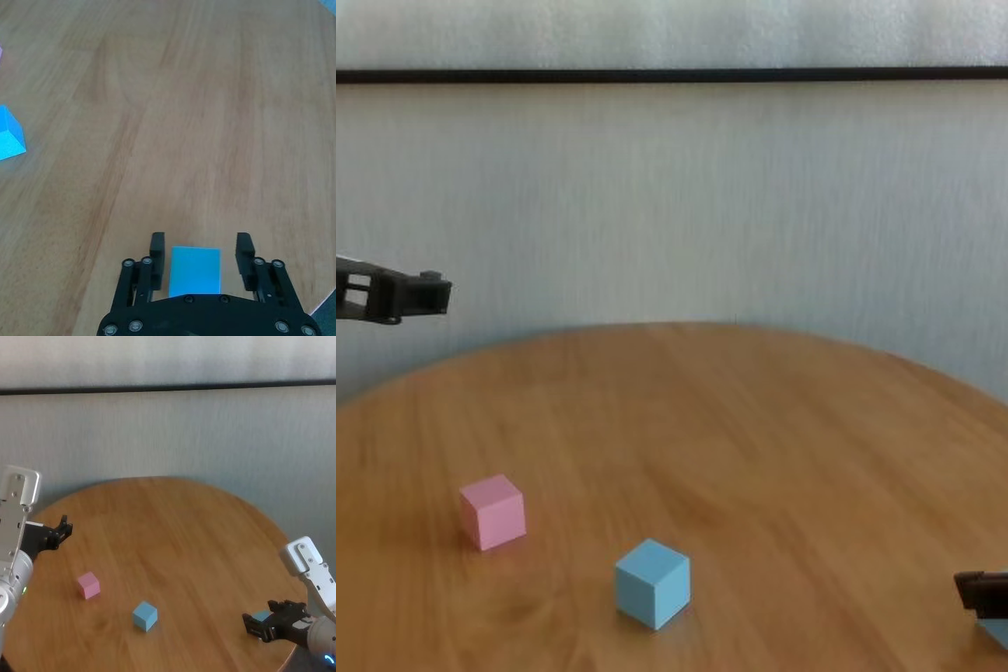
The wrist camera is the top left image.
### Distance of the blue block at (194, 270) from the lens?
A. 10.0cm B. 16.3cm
B. 16.3cm

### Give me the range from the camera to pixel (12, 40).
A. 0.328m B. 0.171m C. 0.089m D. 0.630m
A. 0.328m

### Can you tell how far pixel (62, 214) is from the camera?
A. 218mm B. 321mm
A. 218mm

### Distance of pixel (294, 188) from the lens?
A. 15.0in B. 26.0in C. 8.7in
C. 8.7in

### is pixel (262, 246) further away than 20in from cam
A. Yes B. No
B. No

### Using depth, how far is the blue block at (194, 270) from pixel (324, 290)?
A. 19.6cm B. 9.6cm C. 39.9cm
B. 9.6cm

